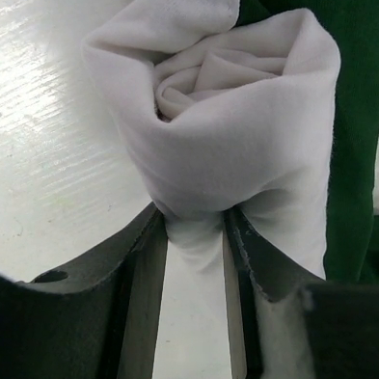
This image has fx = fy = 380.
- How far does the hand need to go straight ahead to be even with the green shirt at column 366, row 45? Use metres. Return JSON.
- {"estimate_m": 0.05}
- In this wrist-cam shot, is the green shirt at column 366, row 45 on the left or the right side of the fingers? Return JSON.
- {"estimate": "right"}
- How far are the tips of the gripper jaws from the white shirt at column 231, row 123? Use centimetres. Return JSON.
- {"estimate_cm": 5}
